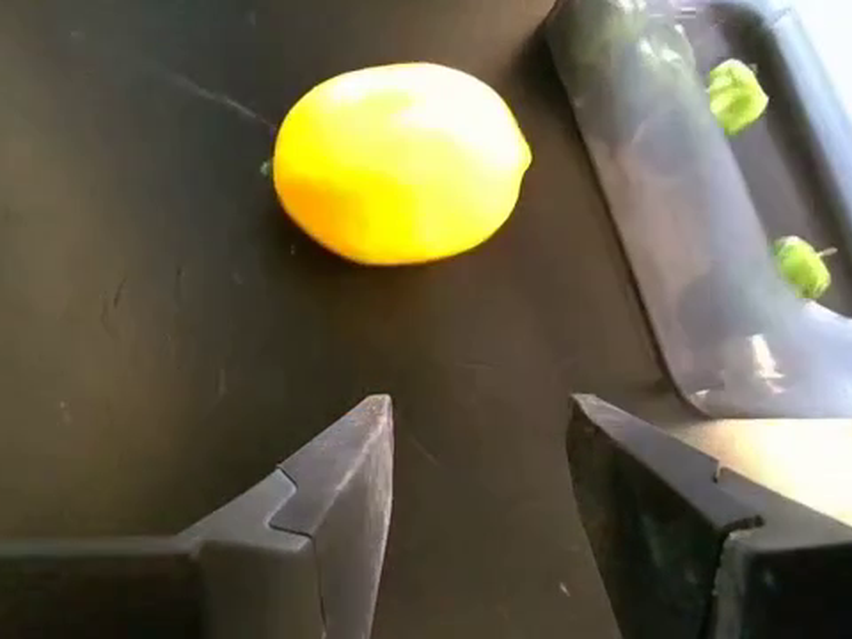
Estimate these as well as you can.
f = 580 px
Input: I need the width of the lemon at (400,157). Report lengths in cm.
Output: 6.8cm
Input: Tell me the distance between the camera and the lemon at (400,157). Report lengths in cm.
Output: 14.0cm
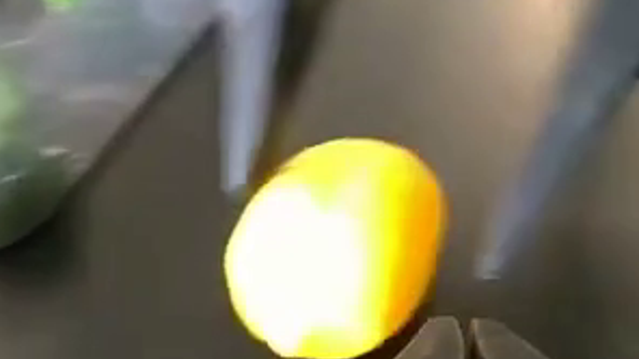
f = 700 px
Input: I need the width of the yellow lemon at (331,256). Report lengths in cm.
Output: 6.1cm
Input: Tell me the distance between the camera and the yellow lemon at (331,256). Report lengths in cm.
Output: 15.5cm
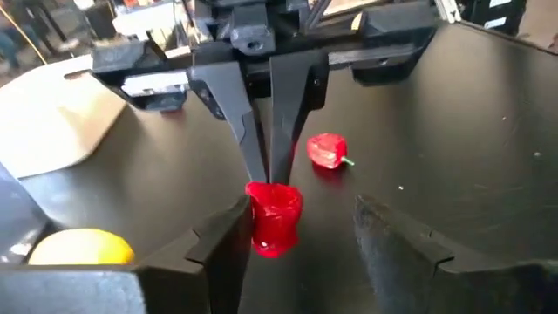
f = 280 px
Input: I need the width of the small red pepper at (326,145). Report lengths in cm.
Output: 3.4cm
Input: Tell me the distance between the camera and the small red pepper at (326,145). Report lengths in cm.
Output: 25.2cm
